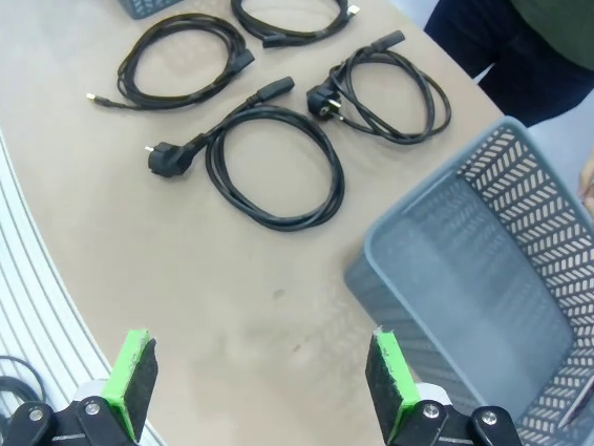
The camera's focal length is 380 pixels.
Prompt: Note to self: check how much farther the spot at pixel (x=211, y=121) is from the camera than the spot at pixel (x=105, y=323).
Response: Roughly 3.1 inches

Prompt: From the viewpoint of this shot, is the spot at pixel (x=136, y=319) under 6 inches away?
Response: No

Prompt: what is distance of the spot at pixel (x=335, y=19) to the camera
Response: Roughly 19.2 inches

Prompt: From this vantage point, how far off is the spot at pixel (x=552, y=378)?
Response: Roughly 14.6 inches

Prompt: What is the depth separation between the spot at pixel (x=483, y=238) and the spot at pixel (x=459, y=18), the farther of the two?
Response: Roughly 10.7 inches

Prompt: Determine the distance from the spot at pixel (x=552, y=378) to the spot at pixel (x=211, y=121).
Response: Roughly 20.6 inches

